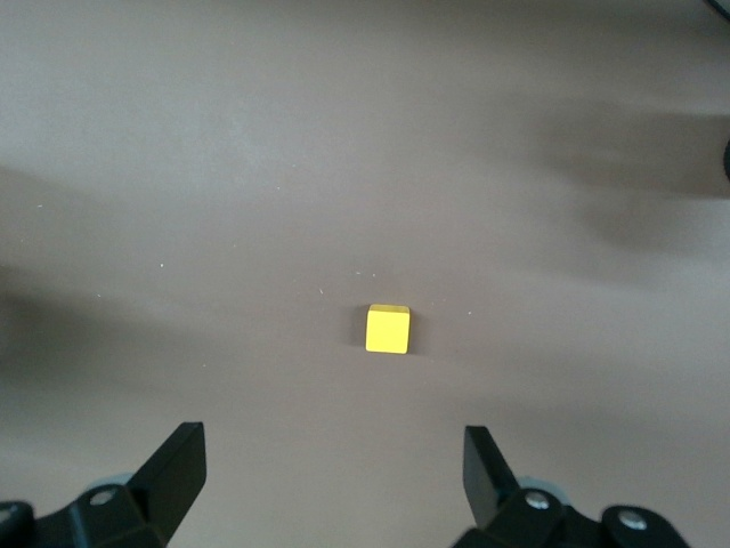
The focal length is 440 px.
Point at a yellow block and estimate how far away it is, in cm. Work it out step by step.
Position in the image: (389, 320)
Edges: (366, 327), (408, 330)
Span in the image = sqrt((408 - 366)^2 + (330 - 327)^2) = 42 px
True span ≈ 4.9 cm
Distance = focal length * true span / span in the image = 440 * 4.9 / 42 = 51.3 cm
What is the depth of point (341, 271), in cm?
56.8
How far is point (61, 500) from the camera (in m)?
0.65
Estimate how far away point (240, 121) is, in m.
0.56
